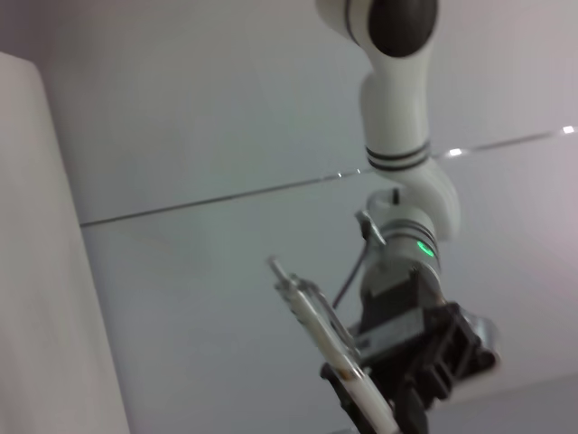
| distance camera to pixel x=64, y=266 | 639 mm |
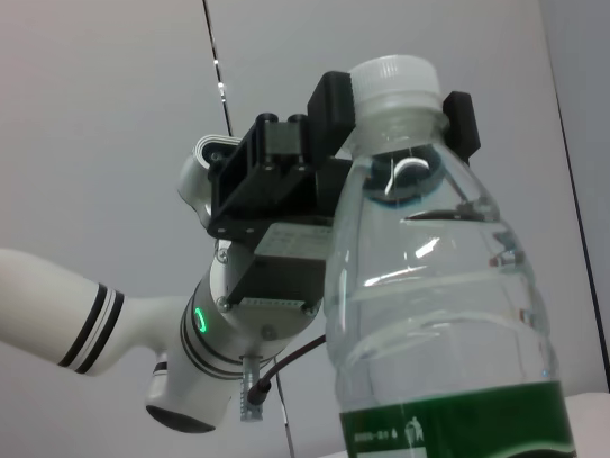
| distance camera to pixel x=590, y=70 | 748 mm |
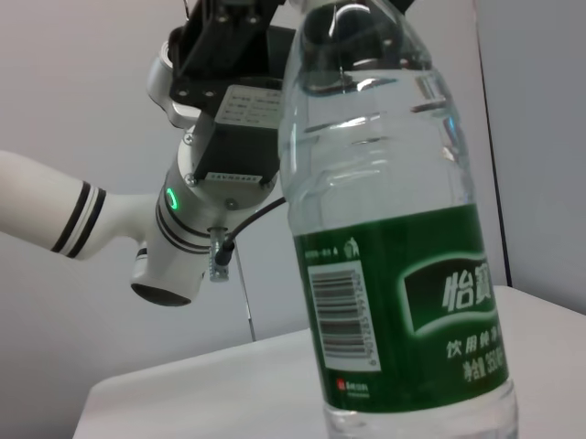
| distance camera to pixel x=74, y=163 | 711 mm |
